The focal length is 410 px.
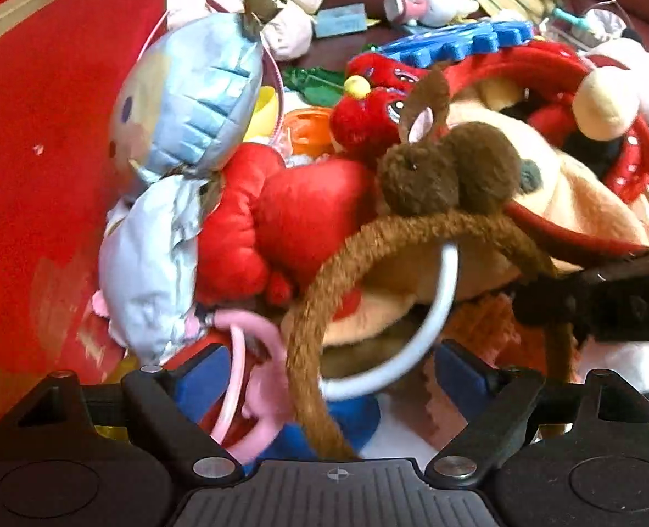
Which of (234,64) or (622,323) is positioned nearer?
(622,323)

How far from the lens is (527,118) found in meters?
0.233

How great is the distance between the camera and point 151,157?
15.7 cm

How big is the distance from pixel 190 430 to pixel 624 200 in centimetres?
24.6

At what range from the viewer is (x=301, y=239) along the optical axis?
0.625ft

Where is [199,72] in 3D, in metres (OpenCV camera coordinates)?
(-0.052, -0.078, 0.152)

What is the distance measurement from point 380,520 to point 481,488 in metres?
0.020

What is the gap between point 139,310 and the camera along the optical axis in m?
0.160

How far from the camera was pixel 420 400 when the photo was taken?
25.1 cm

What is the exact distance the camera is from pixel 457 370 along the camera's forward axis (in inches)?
4.70

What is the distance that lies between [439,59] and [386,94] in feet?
0.218

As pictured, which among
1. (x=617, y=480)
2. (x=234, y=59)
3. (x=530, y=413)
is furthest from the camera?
(x=234, y=59)

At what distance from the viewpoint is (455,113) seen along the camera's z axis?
23.0 cm

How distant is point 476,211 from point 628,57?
0.206 meters

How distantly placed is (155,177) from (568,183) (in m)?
0.209

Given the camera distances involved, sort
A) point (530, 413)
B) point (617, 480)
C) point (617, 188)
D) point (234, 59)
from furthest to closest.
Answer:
point (617, 188) → point (234, 59) → point (530, 413) → point (617, 480)

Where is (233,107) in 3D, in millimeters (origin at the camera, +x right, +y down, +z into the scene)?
(-37, -63, 155)

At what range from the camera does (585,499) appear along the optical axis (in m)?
0.045

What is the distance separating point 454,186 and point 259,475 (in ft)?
0.449

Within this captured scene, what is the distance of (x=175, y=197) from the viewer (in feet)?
0.512

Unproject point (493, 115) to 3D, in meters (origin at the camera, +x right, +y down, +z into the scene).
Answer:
(0.102, -0.089, 0.222)

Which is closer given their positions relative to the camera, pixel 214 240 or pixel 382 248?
pixel 382 248

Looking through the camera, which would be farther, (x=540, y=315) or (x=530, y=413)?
(x=540, y=315)
